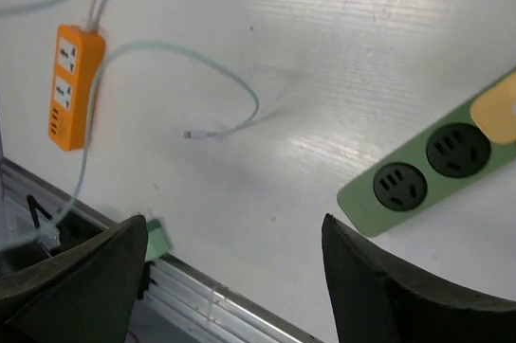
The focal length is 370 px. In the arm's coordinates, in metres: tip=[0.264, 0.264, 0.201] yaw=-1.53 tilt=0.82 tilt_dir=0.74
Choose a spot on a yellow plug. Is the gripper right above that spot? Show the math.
Yellow plug: at (491, 110)
Going straight down, the gripper lands at: (376, 148)
Offset right in the picture ≈ 0.077 m
Offset up in the picture ≈ 0.040 m
Picture right, in the arm's axes = (cos(yaw), sin(yaw)) = (cos(-1.53), sin(-1.53)) = (0.041, -0.999)
Picture up, in the arm's axes = (-sin(yaw), cos(yaw)) = (0.999, 0.041)
Move = offset right · picture right + offset up · picture up = 0.077 · (0.041, -0.999) + 0.040 · (0.999, 0.041) = (0.043, -0.075) m
New position = tip + move = (0.264, 0.264) + (0.043, -0.075) = (0.307, 0.189) m
Length of the move = √(0.043² + (-0.075)²) = 0.086 m
Lined up (within 0.02 m)? 0.086 ≥ 0.02, so no
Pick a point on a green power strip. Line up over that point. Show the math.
Green power strip: at (369, 216)
Going straight down, the gripper lands at: (376, 148)
Offset right in the picture ≈ 0.008 m
Offset up in the picture ≈ -0.047 m
Picture right, in the arm's axes = (cos(yaw), sin(yaw)) = (cos(-1.53), sin(-1.53)) = (0.041, -0.999)
Picture up, in the arm's axes = (-sin(yaw), cos(yaw)) = (0.999, 0.041)
Move = offset right · picture right + offset up · picture up = 0.008 · (0.041, -0.999) + (-0.047) · (0.999, 0.041) = (-0.047, -0.010) m
New position = tip + move = (0.264, 0.264) + (-0.047, -0.010) = (0.217, 0.254) m
Length of the move = √((-0.047)² + (-0.010)²) = 0.048 m
Lined up before the move (within 0.02 m)? 0.048 ≥ 0.02, so no
